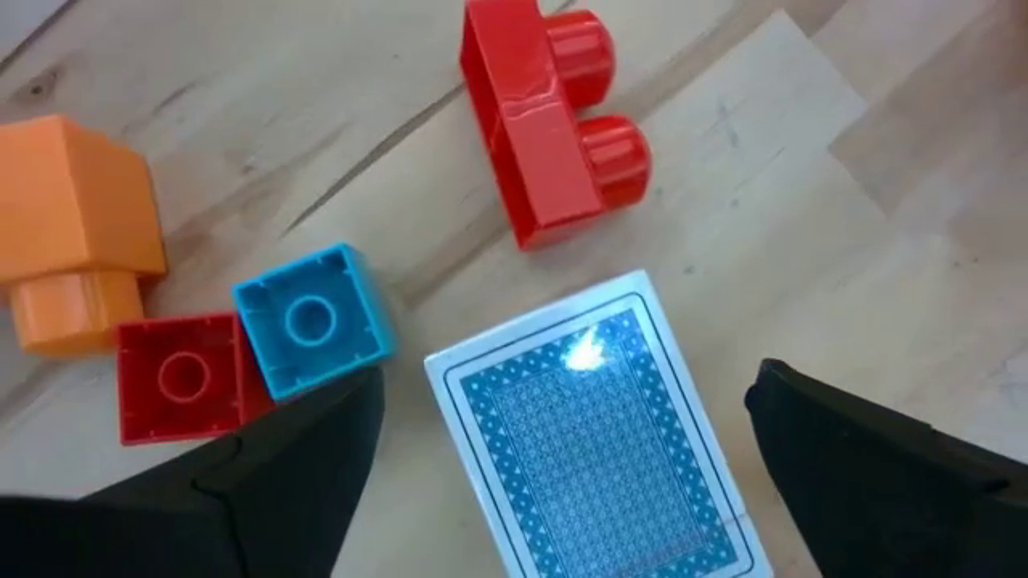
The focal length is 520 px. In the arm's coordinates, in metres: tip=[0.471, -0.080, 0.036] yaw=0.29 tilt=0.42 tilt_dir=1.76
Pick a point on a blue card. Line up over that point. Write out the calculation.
Blue card: pixel (593, 432)
Going straight down, the gripper lands at: (551, 372)
Gap right in the image ≈ 0.011 m
Gap up in the image ≈ -0.016 m
Image right, in the arm's axes = (cos(yaw), sin(yaw)) = (cos(0.29), sin(0.29)) = (0.958, 0.286)
Image up, in the arm's axes = (-sin(yaw), cos(yaw)) = (-0.286, 0.958)
Move = gap right · image right + gap up · image up = 0.011 · (0.958, 0.286) + (-0.016) · (-0.286, 0.958) = (0.015, -0.012) m
New position = tip + move = (0.471, -0.080) + (0.015, -0.012) = (0.486, -0.092) m
Distance to move = √(0.015² + (-0.012)²) = 0.019 m
Already lined up (within 0.02 m)? 0.019 < 0.02, so yes
